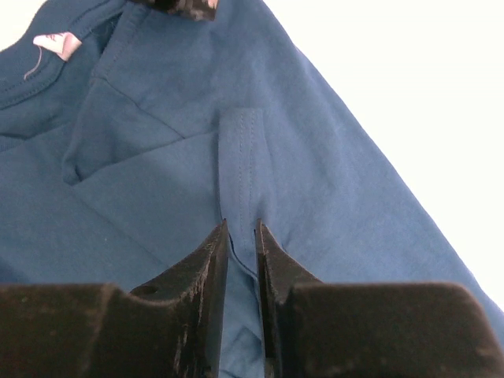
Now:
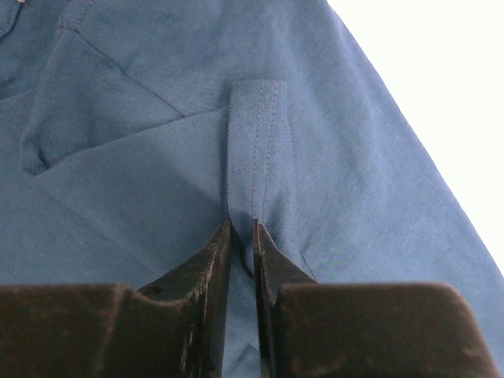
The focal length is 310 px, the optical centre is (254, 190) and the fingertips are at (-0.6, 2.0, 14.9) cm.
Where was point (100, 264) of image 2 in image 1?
[120, 258]
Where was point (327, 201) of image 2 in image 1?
[304, 203]
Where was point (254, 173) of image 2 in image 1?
[240, 180]
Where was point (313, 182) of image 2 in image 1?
[291, 187]
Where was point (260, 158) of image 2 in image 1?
[244, 168]
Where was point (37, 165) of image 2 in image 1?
[74, 178]
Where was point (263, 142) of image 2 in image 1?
[246, 155]
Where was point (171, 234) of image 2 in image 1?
[176, 232]
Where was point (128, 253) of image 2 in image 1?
[143, 248]
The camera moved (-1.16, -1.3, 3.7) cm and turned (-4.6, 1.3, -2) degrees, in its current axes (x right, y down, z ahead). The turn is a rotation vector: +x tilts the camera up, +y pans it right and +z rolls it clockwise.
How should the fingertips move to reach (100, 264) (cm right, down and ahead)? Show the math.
In image 1: (120, 258)
Lens distortion: small
With the camera's turn undone = (120, 258) rotated by (4.6, -1.3, 2) degrees = (112, 228)
Shift in y = 228 − 264 = -36 px
Pixels from centre = 228 − 190 = 38 px
Depth = (focal length × move down − pixels from centre × move ahead) ÷ shift = (310 × (-1.3) − 38 × 3.7) ÷ (-36) = (-403 − 140.6) ÷ (-36) = -543.6 ÷ (-36) = 15.1 cm
Right of the camera = (x − centre x) × depth ÷ focal length = (100 − 254) × 15.1 ÷ 310 = -7.5 cm
Down from the camera = (y − centre y) × depth ÷ focal length = (264 − 190) × 15.1 ÷ 310 = 3.6 cm
From the fingertips = (right, down, depth) − fingertips = (-7.5, 3.6, 15.1) − (-0.6, 2.0, 14.9) = (-6.9, 1.6, 0.2) cm
Would closing now pinch that exact spot? no
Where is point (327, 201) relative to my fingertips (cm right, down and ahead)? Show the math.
In image 1: (304, 203)
Lens distortion: small
With the camera's turn undone = (304, 203) rotated by (4.6, -1.3, 2) degrees = (297, 180)
Shift in x = 297 − 327 = -30 px
Pixels from centre = 297 − 254 = 43 px
Depth = (focal length × move right − pixels from centre × move ahead) ÷ shift = (310 × (-1.16) − 43 × 3.7) ÷ (-30) = (-359.6 − 159.1) ÷ (-30) = -518.7 ÷ (-30) = 17.3 cm
Right of the camera = (x − centre x) × depth ÷ focal length = (327 − 254) × 17.3 ÷ 310 = 4.1 cm
Down from the camera = (y − centre y) × depth ÷ focal length = (201 − 190) × 17.3 ÷ 310 = 0.6 cm
From the fingertips = (right, down, depth) − fingertips = (4.1, 0.6, 17.3) − (-0.6, 2.0, 14.9) = (4.7, -1.4, 2.4) cm
Would closing now pinch that exact spot? no
